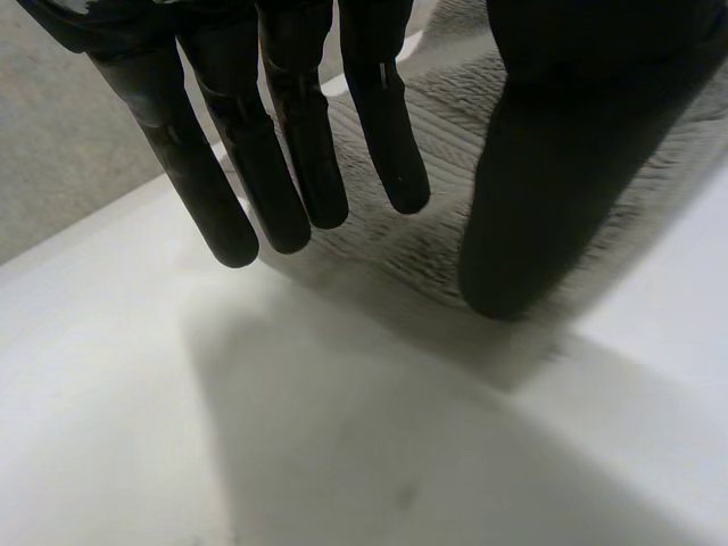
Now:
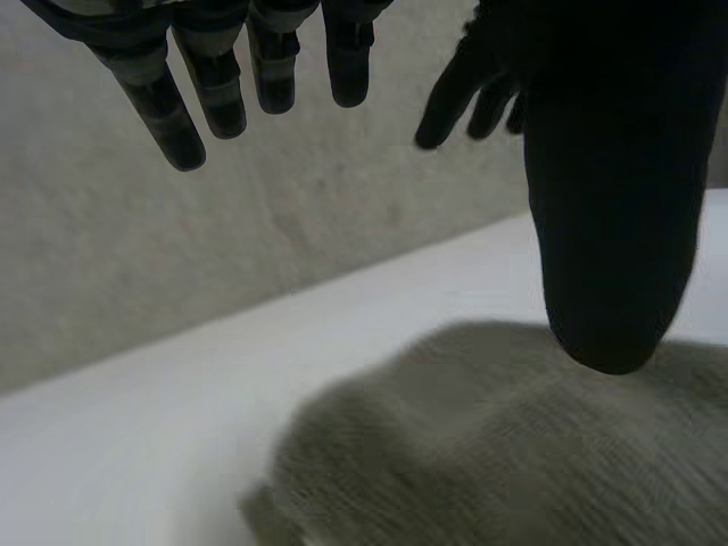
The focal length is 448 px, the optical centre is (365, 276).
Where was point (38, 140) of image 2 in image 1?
out of view
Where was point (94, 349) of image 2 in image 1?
[124, 177]
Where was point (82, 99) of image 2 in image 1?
out of view
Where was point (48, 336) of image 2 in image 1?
[72, 168]
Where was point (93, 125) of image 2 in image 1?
out of view
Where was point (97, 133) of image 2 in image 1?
out of view
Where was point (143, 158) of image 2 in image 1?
out of view
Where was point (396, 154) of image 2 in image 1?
out of view
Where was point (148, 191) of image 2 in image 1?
out of view
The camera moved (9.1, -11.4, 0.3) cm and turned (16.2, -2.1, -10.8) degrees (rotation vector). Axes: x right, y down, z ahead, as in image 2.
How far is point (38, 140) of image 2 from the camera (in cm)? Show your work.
In image 1: out of view, so can't triangulate
Estimated depth ≈ 54.2 cm
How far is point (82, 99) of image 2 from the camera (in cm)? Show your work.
In image 1: out of view, so can't triangulate
Estimated depth ≈ 55.5 cm
